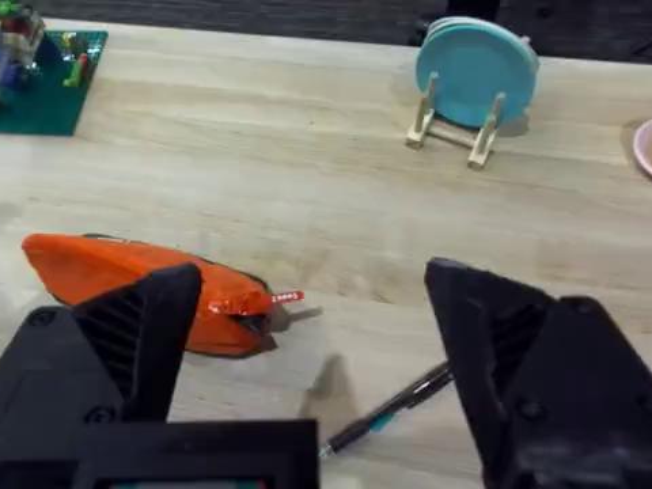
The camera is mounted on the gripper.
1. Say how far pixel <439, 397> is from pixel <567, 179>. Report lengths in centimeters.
~25.6 cm
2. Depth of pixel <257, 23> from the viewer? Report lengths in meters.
~1.808 m
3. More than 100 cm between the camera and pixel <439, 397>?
no
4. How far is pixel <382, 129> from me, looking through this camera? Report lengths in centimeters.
~54.5 cm
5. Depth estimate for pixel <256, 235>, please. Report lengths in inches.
~19.9 in
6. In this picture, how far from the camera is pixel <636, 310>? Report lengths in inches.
~17.9 in
